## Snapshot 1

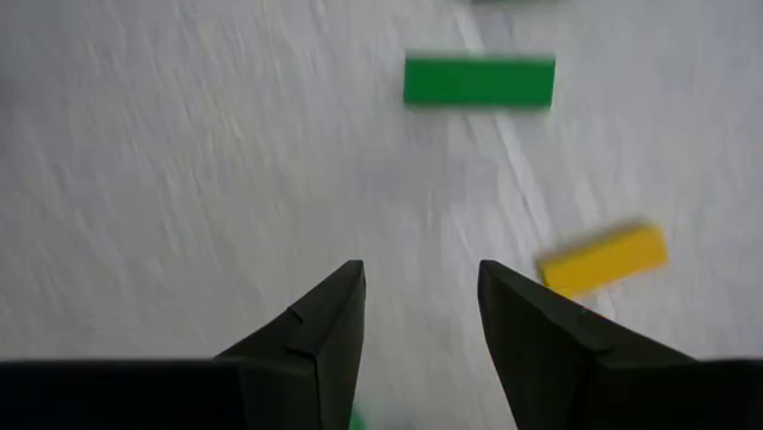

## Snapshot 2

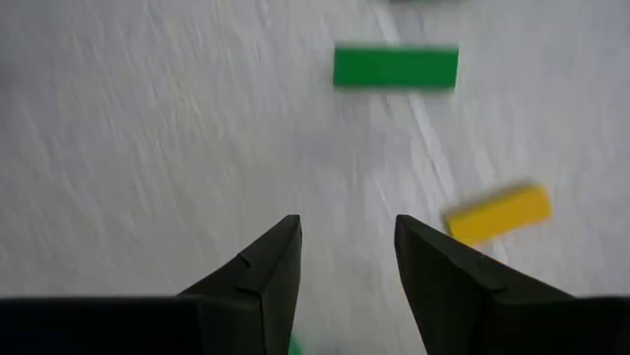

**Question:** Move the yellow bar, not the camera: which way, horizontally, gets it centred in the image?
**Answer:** left

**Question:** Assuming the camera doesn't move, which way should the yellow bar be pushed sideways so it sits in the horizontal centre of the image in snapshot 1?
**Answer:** left

